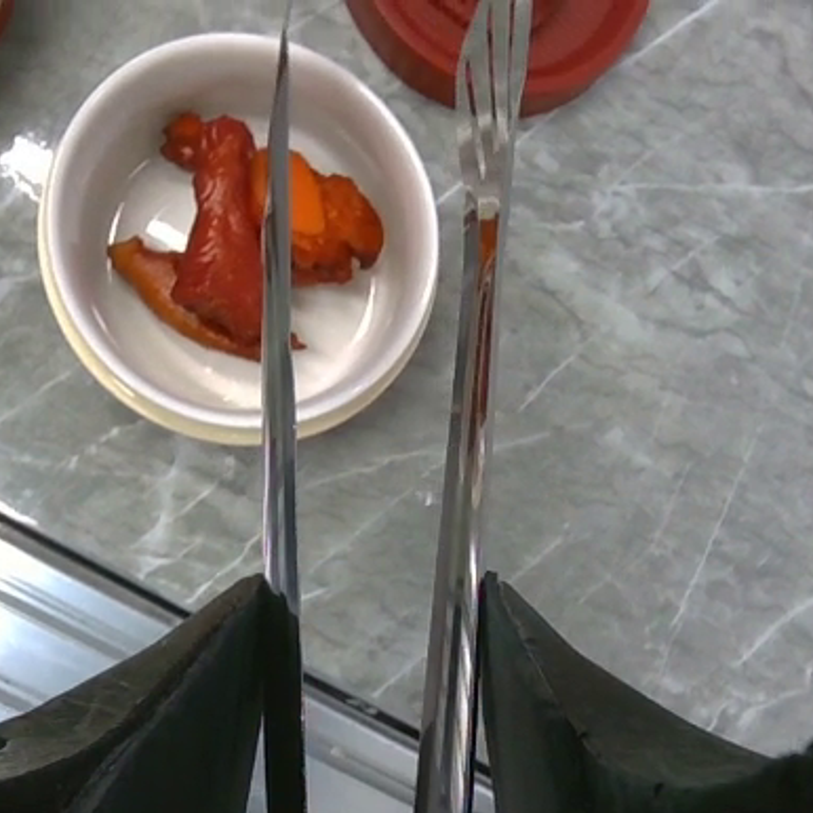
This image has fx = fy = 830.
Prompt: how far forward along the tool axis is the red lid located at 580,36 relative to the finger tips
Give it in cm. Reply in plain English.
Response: Counting only the direction the gripper points, the red lid located at 580,36 is ahead of the jaw tips by 23.7cm.

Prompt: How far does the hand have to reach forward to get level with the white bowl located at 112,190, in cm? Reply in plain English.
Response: In the gripper's forward direction, the gap from the tips to the white bowl located at 112,190 measures 14.7cm.

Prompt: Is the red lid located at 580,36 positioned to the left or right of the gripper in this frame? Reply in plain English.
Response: The red lid located at 580,36 lies to the gripper's right.

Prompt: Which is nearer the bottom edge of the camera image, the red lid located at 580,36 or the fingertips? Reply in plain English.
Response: The fingertips are closer to the bottom edge than the red lid located at 580,36.

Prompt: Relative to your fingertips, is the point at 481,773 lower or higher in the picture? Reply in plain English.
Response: In the picture, the point at 481,773 appears lower than the fingertips.

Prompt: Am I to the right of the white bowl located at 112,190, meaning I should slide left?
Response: yes

